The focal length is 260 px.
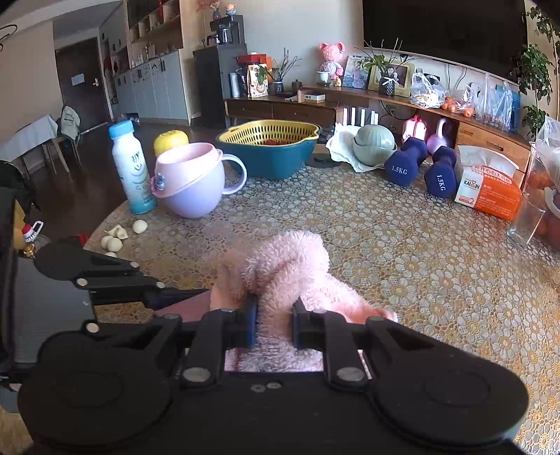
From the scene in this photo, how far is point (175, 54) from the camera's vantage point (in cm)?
231.4

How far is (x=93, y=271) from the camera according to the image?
0.155 meters

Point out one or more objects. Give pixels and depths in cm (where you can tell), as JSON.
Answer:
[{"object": "container", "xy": [189, 310]}, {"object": "bunched cloth", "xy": [280, 259], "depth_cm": 14.0}]

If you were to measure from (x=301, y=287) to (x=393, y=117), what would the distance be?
6.412 feet

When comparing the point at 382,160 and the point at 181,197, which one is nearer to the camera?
the point at 181,197

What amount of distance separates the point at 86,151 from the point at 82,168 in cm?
101.1

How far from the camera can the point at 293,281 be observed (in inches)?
5.16

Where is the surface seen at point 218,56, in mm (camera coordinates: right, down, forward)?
(-529, -1704, 1979)

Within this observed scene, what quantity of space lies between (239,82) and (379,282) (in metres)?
2.426

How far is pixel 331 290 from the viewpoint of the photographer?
0.462 feet

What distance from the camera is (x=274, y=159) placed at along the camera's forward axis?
0.415 meters

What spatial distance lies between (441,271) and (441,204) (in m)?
0.176

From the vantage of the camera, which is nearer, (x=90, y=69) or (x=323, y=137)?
(x=323, y=137)

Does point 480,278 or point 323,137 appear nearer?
point 480,278

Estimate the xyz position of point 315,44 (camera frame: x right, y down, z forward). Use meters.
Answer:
(0.341, -1.624, 1.733)

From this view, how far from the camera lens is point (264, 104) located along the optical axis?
2.017 m

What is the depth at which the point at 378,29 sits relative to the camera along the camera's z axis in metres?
1.287

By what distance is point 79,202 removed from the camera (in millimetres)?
1719
